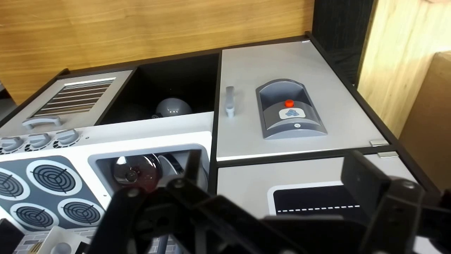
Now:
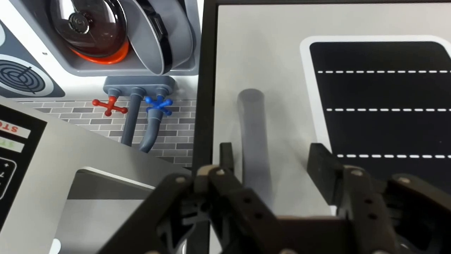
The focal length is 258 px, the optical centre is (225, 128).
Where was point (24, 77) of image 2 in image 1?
[86, 212]
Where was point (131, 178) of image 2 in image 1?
out of view
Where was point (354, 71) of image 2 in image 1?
[300, 209]
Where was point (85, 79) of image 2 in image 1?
hidden
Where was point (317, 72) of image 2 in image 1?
[277, 211]
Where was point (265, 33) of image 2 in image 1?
[245, 183]
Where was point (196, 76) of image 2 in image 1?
hidden
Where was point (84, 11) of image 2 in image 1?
[134, 167]
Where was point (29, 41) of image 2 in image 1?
[96, 188]
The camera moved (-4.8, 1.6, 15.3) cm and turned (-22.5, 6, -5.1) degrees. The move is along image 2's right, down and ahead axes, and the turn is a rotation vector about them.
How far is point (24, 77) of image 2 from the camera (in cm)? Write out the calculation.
In image 1: (86, 212)
Lens distortion: small
With the camera's turn undone = (86, 212) rotated by (22.5, -6, 5.1) degrees = (53, 96)
Disparity in x = 53 - 24 = 29 px
Pixels from centre = 53 - 225 = -172 px
Depth = (focal length * move right - pixels from centre * move ahead) / disparity = (258 * (-4.8) - (-172) * 15.3) / 29 = (-1238.4 - (-2631.6)) / 29 = 1393.2 / 29 = 48.0 cm
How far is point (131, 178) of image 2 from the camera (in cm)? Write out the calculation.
In image 1: out of view, so can't triangulate
Depth ~ 25.2 cm
